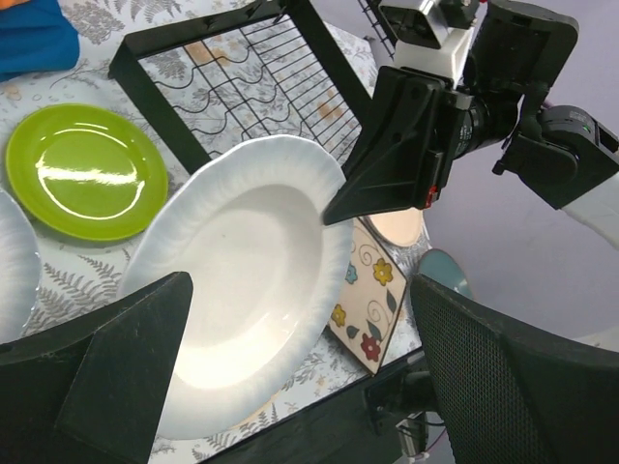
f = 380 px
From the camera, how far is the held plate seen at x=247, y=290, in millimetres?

280 mm

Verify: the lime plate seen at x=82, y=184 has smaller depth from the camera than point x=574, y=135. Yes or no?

no

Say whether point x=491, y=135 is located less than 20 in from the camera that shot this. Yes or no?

yes

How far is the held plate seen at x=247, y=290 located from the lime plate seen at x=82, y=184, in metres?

0.230 m

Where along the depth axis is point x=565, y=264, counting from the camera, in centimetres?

70.4 cm

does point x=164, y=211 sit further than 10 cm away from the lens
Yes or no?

yes

